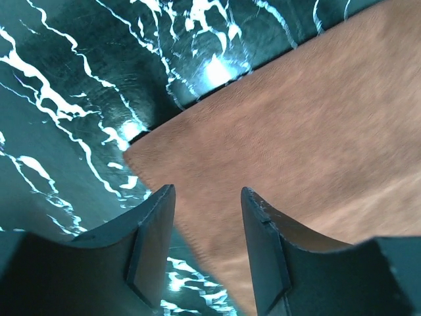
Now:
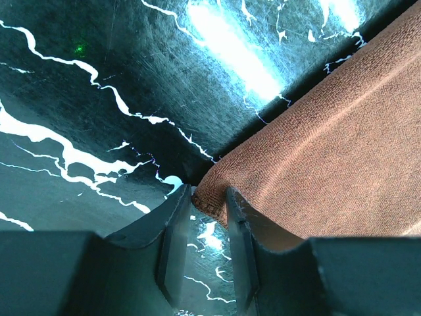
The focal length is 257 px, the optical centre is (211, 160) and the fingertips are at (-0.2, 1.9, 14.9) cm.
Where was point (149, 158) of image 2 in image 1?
[97, 109]
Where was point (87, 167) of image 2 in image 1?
[55, 104]
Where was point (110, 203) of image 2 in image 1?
[63, 135]
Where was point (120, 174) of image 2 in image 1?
[75, 115]
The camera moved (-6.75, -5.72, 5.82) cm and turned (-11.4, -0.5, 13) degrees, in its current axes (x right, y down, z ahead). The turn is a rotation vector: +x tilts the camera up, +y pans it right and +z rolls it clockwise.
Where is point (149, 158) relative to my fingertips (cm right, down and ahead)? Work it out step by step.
In image 1: (97, 109)
Lens distortion: small
Corrected for the turn = (97, 109) rotated by (11.4, 0.5, -13) degrees = (79, 83)
Disparity in y = 83 - 158 = -75 px
Pixels from centre = 83 - 160 = -77 px
Depth = (focal length × move down - pixels from centre × move ahead) / disparity = (257 × (-5.72) - (-77) × 5.82) / (-75) = (-1470.04 - (-448.14)) / (-75) = -1021.9 / (-75) = 13.6 cm
Right of the camera = (x - centre x) × depth / focal length = (149 - 211) × 13.6 / 257 = -3.3 cm
Down from the camera = (y - centre y) × depth / focal length = (158 - 160) × 13.6 / 257 = -0.1 cm
Offset = (right, down, depth) - fingertips = (-3.3, -0.1, 13.6) - (-0.2, 1.9, 14.9) = (-3.1, -2.0, -1.3) cm
Between the fingers? no
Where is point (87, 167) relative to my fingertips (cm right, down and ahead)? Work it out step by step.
In image 1: (55, 104)
Lens distortion: small
Corrected for the turn = (55, 104) rotated by (11.4, 0.5, -13) degrees = (35, 87)
Disparity in y = 87 - 167 = -80 px
Pixels from centre = 87 - 160 = -73 px
Depth = (focal length × move down - pixels from centre × move ahead) / disparity = (257 × (-5.72) - (-73) × 5.82) / (-80) = (-1470.04 - (-424.86)) / (-80) = -1045.18 / (-80) = 13.1 cm
Right of the camera = (x - centre x) × depth / focal length = (87 - 211) × 13.1 / 257 = -6.3 cm
Down from the camera = (y - centre y) × depth / focal length = (167 - 160) × 13.1 / 257 = 0.4 cm
Offset = (right, down, depth) - fingertips = (-6.3, 0.4, 13.1) - (-0.2, 1.9, 14.9) = (-6.1, -1.5, -1.8) cm
Between the fingers? no
